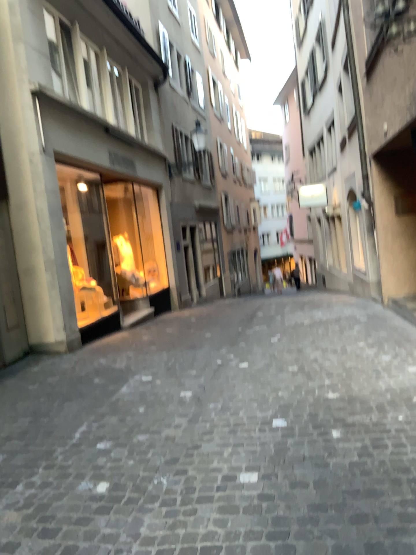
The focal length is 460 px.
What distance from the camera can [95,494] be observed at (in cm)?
257

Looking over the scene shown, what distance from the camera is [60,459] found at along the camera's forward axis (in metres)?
3.00

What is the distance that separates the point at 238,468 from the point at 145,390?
1796 mm

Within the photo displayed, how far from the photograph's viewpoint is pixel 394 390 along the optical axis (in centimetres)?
355

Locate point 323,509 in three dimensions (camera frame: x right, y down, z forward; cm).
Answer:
(54, 111, 217)

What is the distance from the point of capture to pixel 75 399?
164 inches

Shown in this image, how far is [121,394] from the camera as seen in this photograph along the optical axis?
4203 millimetres

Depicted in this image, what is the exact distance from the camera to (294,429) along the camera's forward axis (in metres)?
3.07

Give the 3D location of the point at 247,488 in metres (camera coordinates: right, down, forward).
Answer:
(0.21, 1.14, 2.44)

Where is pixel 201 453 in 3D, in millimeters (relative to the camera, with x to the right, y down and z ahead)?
(-34, 1138, 2910)

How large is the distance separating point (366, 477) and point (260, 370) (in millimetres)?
2202

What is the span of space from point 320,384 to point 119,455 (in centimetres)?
180

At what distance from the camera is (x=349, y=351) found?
15.7 feet

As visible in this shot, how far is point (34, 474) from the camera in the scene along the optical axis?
111 inches

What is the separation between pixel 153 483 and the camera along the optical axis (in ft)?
8.61
